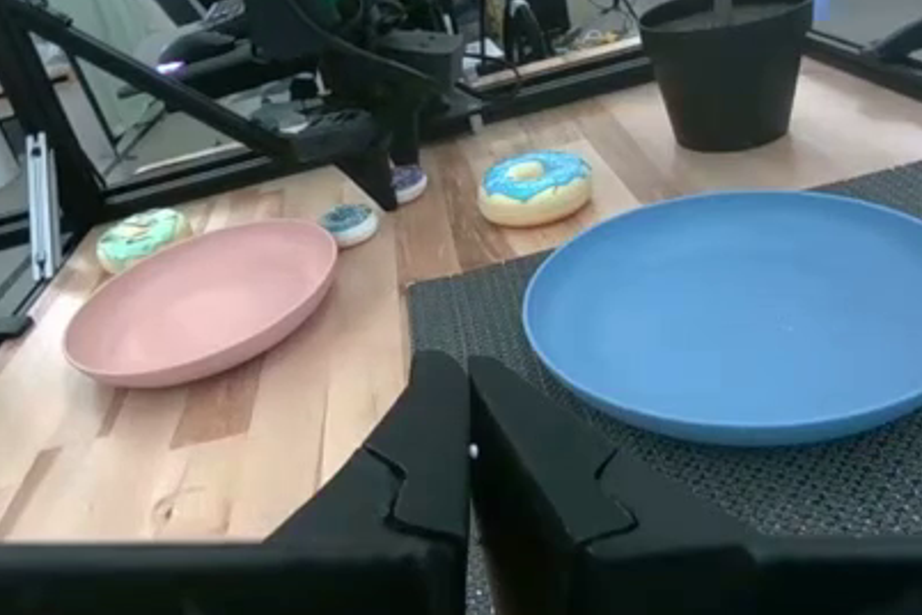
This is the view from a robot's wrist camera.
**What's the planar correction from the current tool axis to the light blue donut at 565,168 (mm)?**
Right: 108 millimetres, then down: 69 millimetres

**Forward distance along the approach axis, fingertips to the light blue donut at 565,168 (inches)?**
16.6 inches

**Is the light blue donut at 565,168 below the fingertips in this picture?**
No

